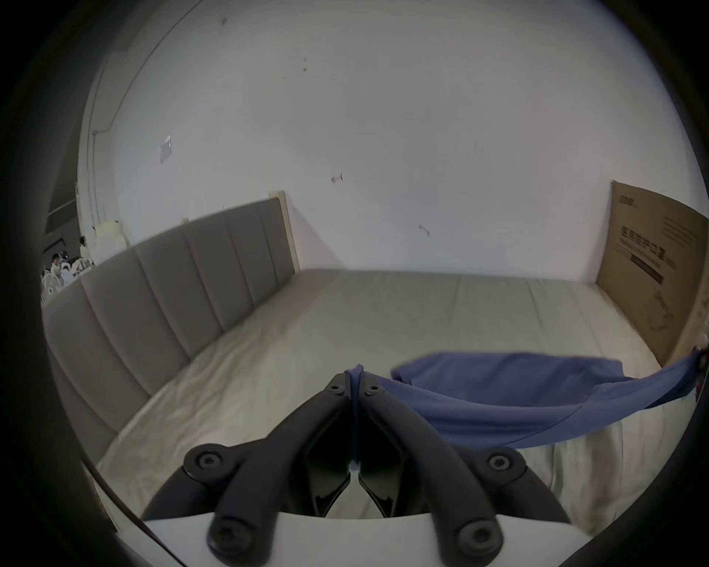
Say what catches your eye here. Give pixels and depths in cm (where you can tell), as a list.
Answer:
- grey padded headboard (171, 291): 40.3 cm
- shirt (499, 386)

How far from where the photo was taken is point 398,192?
0.72m

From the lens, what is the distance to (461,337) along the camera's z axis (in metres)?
0.45

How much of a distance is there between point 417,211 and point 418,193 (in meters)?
0.07

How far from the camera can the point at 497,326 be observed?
18.09 inches

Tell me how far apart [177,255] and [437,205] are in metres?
0.84

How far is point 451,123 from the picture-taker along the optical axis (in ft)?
1.75

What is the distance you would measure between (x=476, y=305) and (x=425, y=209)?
38.8 cm

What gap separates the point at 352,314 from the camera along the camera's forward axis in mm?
596

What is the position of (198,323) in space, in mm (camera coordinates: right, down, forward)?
(-446, 111, 482)

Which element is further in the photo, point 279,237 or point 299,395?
point 279,237

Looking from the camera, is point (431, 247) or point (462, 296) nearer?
point (462, 296)

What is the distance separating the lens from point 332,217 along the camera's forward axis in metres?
0.84

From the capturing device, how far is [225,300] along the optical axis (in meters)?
0.58

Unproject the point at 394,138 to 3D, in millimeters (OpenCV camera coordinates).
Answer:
(141, -521, 626)

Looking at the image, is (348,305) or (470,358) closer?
(470,358)

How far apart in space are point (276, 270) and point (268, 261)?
0.199ft

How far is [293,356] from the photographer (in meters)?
0.46
